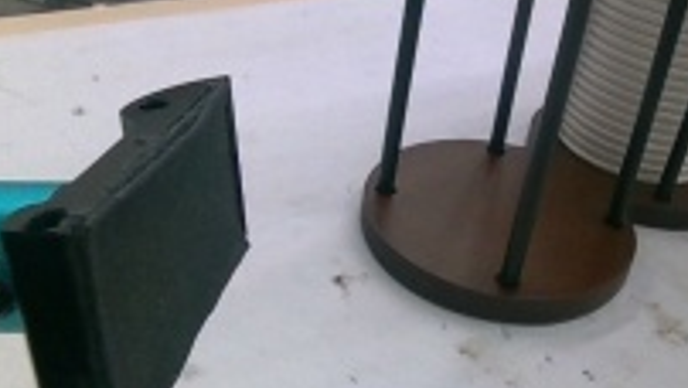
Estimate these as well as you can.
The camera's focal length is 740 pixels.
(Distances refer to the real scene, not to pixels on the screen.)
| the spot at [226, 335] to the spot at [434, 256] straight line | 7.3 centimeters |
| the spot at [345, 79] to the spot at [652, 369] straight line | 22.9 centimeters |
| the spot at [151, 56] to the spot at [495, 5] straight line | 27.6 centimeters |
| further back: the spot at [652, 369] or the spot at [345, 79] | the spot at [345, 79] |
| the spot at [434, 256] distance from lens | 26.1 centimeters |
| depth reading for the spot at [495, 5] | 55.6 centimeters |
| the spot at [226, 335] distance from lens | 23.9 centimeters |
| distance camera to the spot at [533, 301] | 24.6 centimeters |
